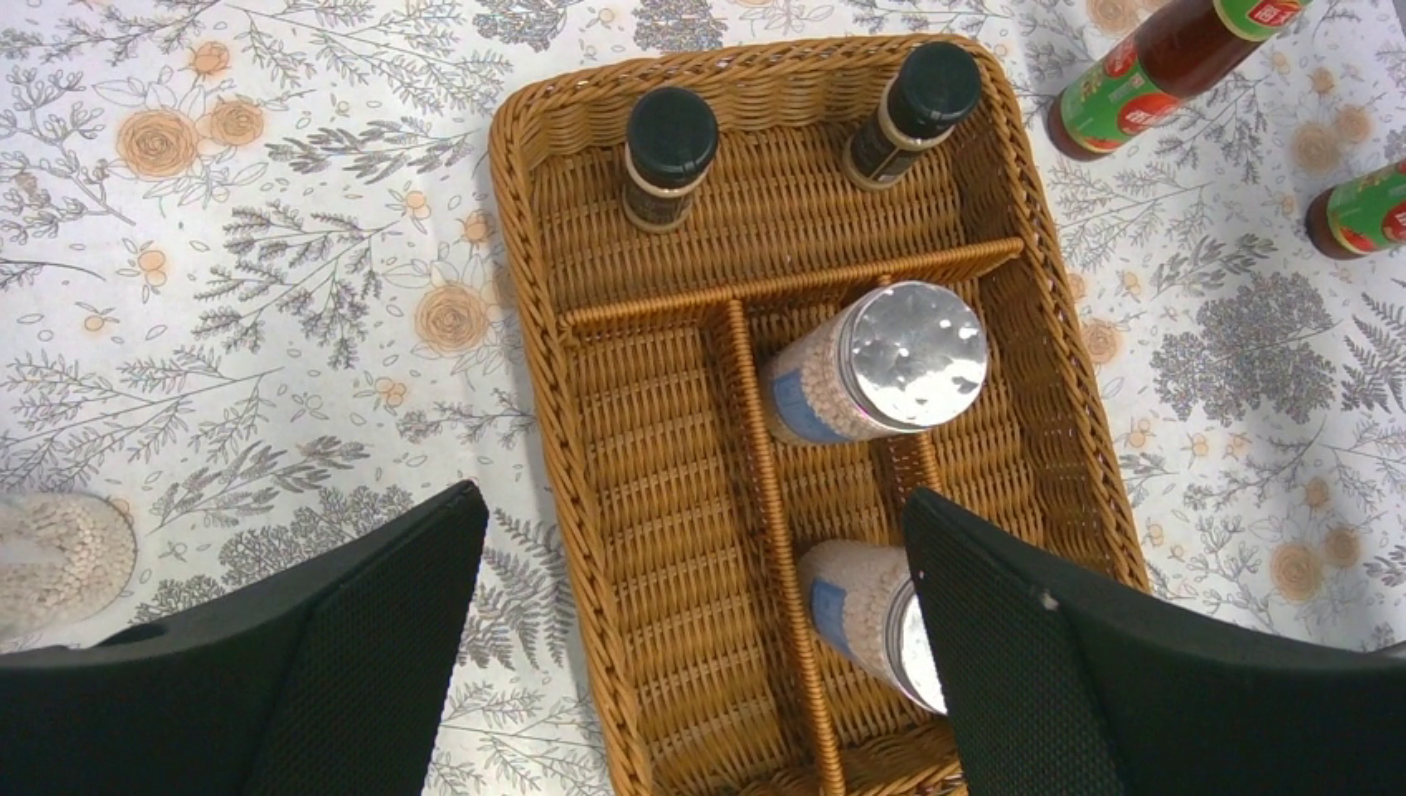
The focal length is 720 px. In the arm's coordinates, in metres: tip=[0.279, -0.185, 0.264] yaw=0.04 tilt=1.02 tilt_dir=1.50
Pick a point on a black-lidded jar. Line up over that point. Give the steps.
Black-lidded jar: pixel (929, 100)
Where the gripper would land: (621, 499)
Offset right in the picture ≈ 0.133 m
Offset up in the picture ≈ 0.185 m
Picture right, in the arm's axes = (cos(yaw), sin(yaw)) = (cos(0.04), sin(0.04)) = (0.999, 0.040)
Picture up, in the arm's axes = (-sin(yaw), cos(yaw)) = (-0.040, 0.999)
Move = offset right × picture right + offset up × picture up = 0.133 × (0.999, 0.040) + 0.185 × (-0.040, 0.999) = (0.125, 0.190) m
New position = tip + move = (0.279, -0.185) + (0.125, 0.190) = (0.404, 0.005) m
Distance to move = √(0.125² + 0.190²) = 0.227 m
Lined up to begin with (within 0.02 m)? 0.227 ≥ 0.02, so no
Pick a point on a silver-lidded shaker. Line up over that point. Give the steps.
Silver-lidded shaker: pixel (881, 373)
Where the gripper would land: (621, 499)
Offset right in the picture ≈ 0.087 m
Offset up in the picture ≈ 0.046 m
Picture right, in the arm's axes = (cos(yaw), sin(yaw)) = (cos(0.04), sin(0.04)) = (0.999, 0.040)
Picture up, in the arm's axes = (-sin(yaw), cos(yaw)) = (-0.040, 0.999)
Move = offset right × picture right + offset up × picture up = 0.087 × (0.999, 0.040) + 0.046 × (-0.040, 0.999) = (0.085, 0.049) m
New position = tip + move = (0.279, -0.185) + (0.085, 0.049) = (0.364, -0.136) m
Distance to move = √(0.085² + 0.049²) = 0.098 m
Lined up to begin with (within 0.02 m)? 0.098 ≥ 0.02, so no
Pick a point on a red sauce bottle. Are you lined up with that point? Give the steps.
Red sauce bottle: pixel (1202, 33)
Where the gripper would land: (621, 499)
Offset right in the picture ≈ 0.287 m
Offset up in the picture ≈ 0.237 m
Picture right, in the arm's axes = (cos(yaw), sin(yaw)) = (cos(0.04), sin(0.04)) = (0.999, 0.040)
Picture up, in the arm's axes = (-sin(yaw), cos(yaw)) = (-0.040, 0.999)
Move = offset right × picture right + offset up × picture up = 0.287 × (0.999, 0.040) + 0.237 × (-0.040, 0.999) = (0.277, 0.248) m
New position = tip + move = (0.279, -0.185) + (0.277, 0.248) = (0.556, 0.063) m
Distance to move = √(0.277² + 0.248²) = 0.372 m
Lined up (within 0.02 m)? 0.372 ≥ 0.02, so no
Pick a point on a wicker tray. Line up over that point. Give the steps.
Wicker tray: pixel (740, 712)
Where the gripper would land: (621, 499)
Offset right in the picture ≈ 0.067 m
Offset up in the picture ≈ -0.117 m
Picture right, in the arm's axes = (cos(yaw), sin(yaw)) = (cos(0.04), sin(0.04)) = (0.999, 0.040)
Picture up, in the arm's axes = (-sin(yaw), cos(yaw)) = (-0.040, 0.999)
Move = offset right × picture right + offset up × picture up = 0.067 × (0.999, 0.040) + (-0.117) × (-0.040, 0.999) = (0.072, -0.114) m
New position = tip + move = (0.279, -0.185) + (0.072, -0.114) = (0.351, -0.299) m
Distance to move = √(0.072² + (-0.114)²) = 0.135 m
Lined up to begin with (within 0.02 m)? 0.135 ≥ 0.02, so no
